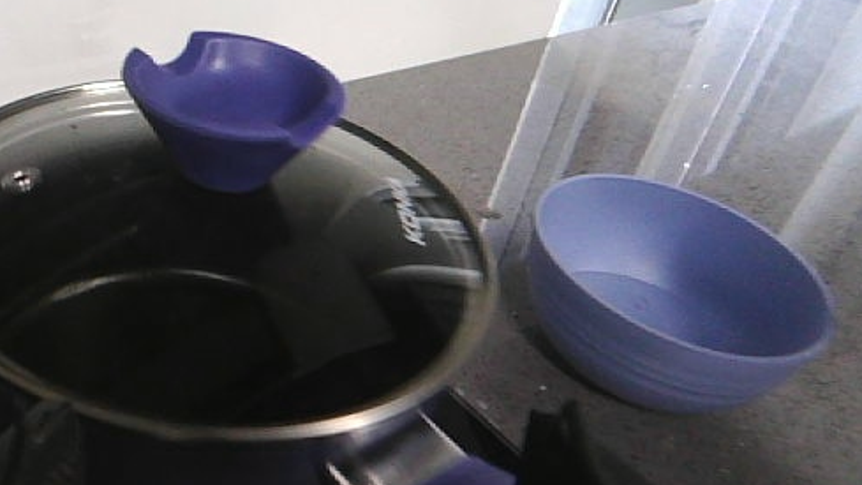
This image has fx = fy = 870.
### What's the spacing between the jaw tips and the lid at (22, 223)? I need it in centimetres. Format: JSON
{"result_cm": 17.2}

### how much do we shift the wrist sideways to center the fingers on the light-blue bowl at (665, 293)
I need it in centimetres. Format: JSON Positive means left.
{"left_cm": -20.7}

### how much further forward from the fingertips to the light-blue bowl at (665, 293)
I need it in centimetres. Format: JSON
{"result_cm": 34.6}

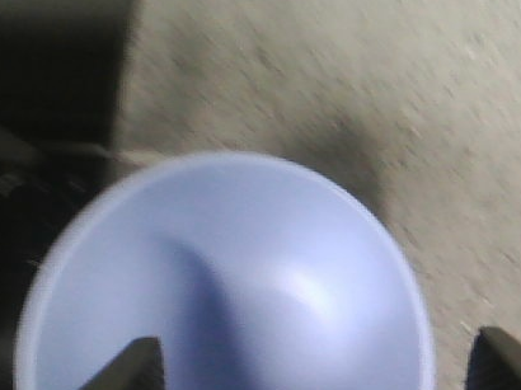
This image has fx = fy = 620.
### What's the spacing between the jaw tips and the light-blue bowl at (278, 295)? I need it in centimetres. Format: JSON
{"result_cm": 16.8}

